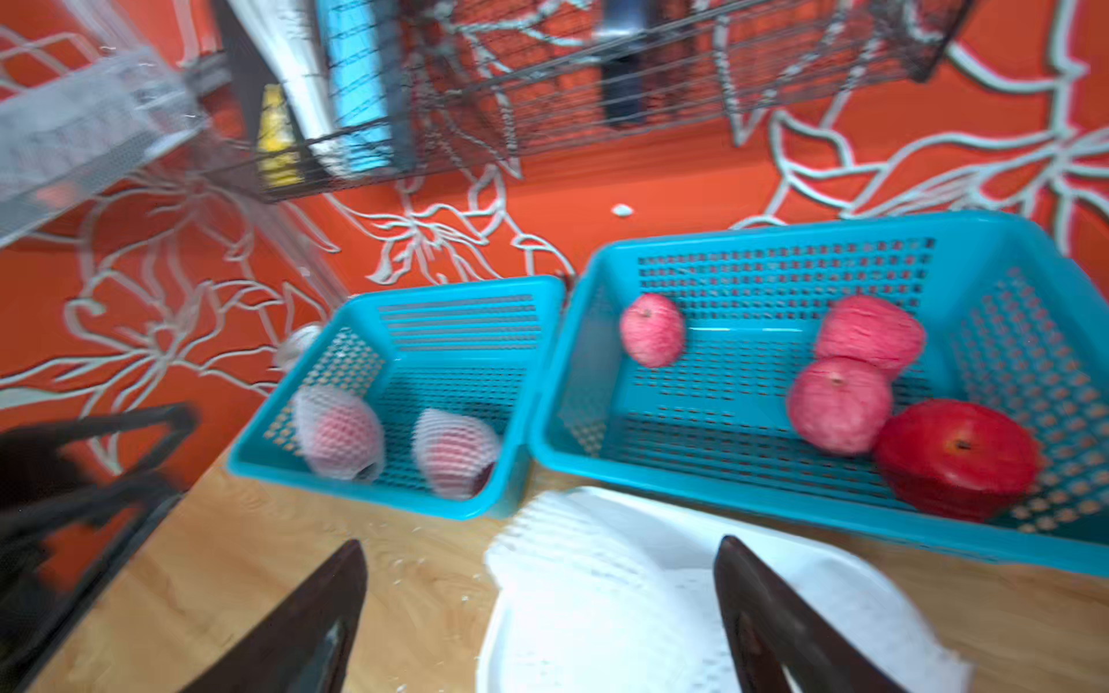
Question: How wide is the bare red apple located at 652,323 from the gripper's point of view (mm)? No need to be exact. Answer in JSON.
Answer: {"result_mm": 67}

